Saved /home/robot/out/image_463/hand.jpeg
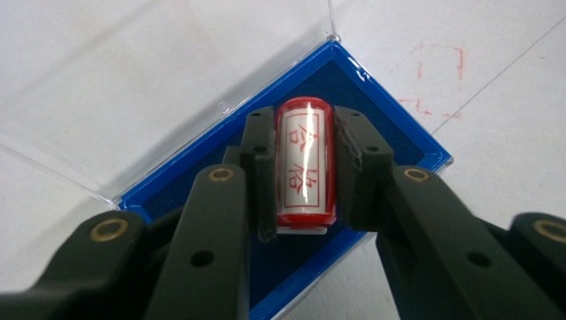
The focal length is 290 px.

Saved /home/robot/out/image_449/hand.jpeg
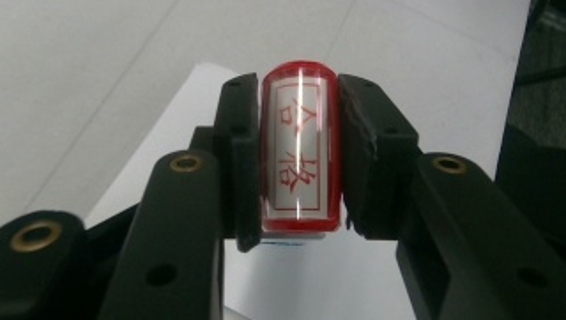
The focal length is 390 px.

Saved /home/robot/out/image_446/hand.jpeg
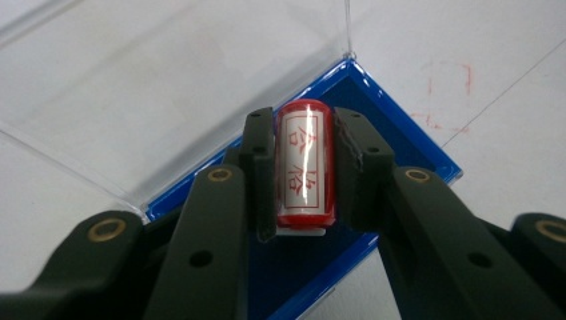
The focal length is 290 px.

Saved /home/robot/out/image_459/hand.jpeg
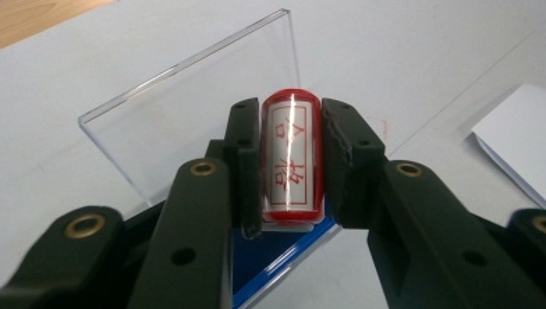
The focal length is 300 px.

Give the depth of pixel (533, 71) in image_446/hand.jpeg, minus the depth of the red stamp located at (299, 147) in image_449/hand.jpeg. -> 6.8 cm.
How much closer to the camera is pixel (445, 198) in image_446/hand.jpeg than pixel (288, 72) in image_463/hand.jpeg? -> 7.2 cm.
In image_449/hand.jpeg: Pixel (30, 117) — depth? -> 18.0 cm.
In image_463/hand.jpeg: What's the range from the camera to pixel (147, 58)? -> 16.5 cm.
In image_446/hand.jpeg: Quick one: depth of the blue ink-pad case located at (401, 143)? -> 14.6 cm.
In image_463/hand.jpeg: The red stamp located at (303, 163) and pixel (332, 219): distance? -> 2.2 cm.
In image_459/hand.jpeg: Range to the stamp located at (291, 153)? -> 10.3 cm.
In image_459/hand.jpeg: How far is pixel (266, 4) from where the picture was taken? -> 31.5 cm.
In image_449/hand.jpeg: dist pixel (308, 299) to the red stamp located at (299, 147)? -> 9.4 cm.
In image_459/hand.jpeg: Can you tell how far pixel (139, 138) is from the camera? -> 24.4 cm.
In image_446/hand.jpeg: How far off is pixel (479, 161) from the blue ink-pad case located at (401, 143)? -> 5.1 cm.
